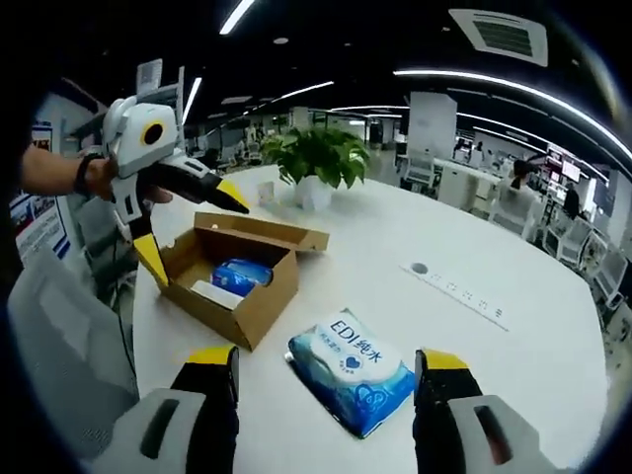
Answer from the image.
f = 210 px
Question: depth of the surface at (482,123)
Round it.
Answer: 3.8 metres

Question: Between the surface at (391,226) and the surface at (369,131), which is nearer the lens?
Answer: the surface at (391,226)

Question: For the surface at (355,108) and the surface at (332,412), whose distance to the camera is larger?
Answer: the surface at (355,108)

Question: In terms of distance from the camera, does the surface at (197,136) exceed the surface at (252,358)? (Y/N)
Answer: Y

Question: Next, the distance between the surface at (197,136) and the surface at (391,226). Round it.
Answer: 6.1 metres

